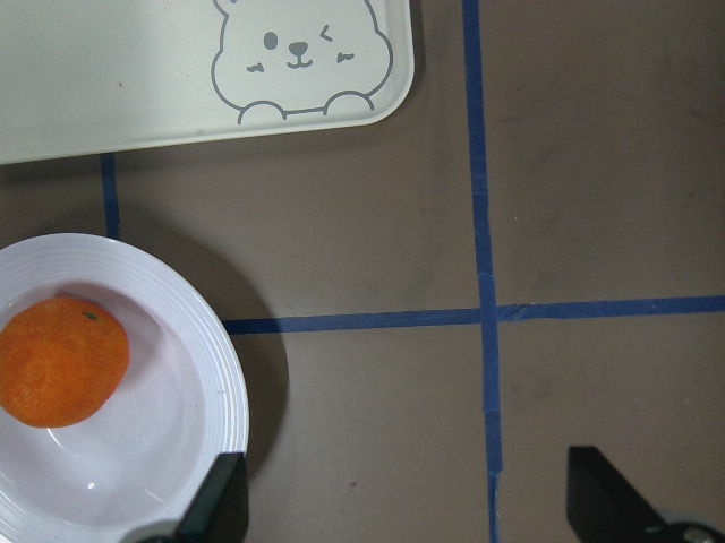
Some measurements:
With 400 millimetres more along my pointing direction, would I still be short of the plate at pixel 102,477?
no
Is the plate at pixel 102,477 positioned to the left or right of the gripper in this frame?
left
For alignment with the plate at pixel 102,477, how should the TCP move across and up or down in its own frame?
193 millimetres to the left, then 106 millimetres down
